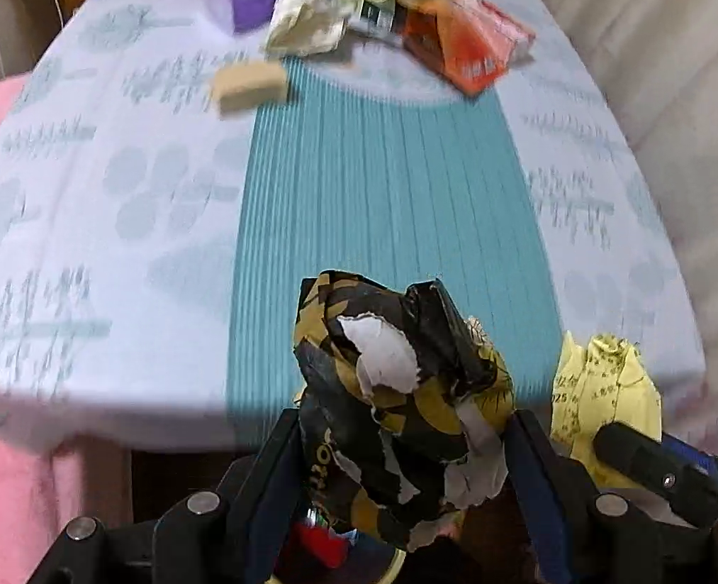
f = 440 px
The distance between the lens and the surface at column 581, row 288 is 32 centimeters.
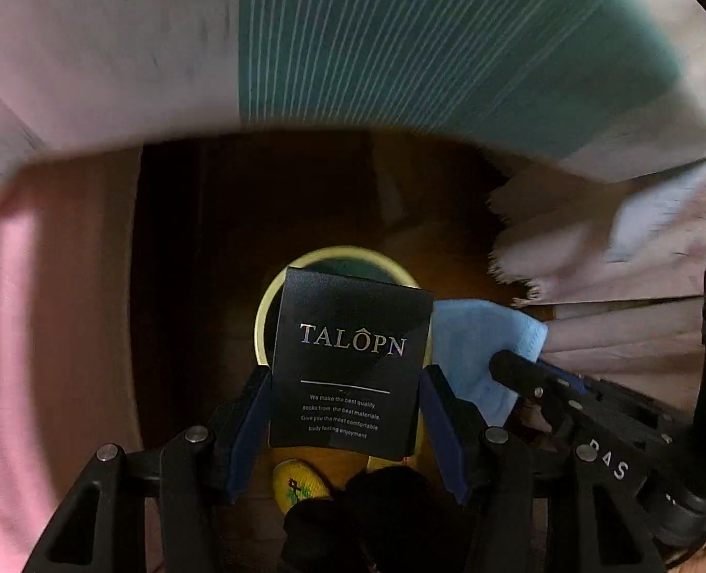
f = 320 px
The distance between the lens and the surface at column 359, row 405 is 11 centimeters.
